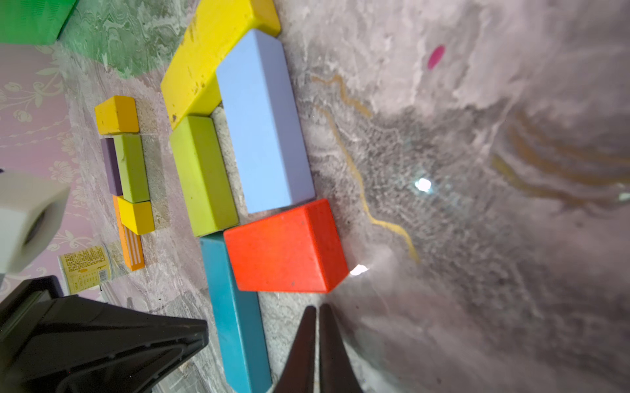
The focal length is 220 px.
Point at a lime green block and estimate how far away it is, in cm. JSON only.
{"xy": [195, 148], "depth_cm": 12.0}
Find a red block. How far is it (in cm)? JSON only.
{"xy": [285, 251], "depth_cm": 8.5}
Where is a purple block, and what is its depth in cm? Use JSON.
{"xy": [108, 148], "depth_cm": 24.3}
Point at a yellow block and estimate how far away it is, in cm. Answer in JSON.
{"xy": [116, 115], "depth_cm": 20.0}
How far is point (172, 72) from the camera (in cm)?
12.2
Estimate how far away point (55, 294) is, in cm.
14.4
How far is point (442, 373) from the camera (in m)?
0.070
